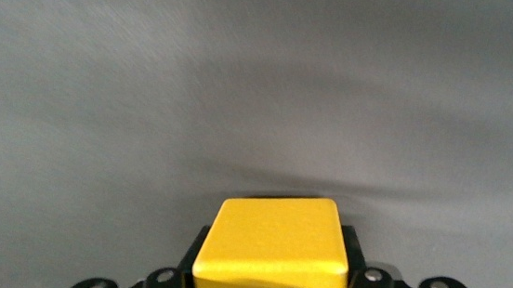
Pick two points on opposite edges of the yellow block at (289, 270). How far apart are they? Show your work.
Real span ≈ 4.9 cm
Edge pixels: (191, 270), (348, 270)
Span in the image = 348 - 191 = 157 px
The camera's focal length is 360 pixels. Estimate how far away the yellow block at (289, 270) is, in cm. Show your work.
Depth = focal length × real span / span in the image = 360 × 4.9 / 157 = 11.2 cm
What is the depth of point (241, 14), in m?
0.154
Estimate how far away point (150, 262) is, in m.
0.175
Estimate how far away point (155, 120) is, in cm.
16.2
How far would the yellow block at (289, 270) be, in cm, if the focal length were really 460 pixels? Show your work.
Depth = focal length × real span / span in the image = 460 × 4.9 / 157 = 14.4 cm
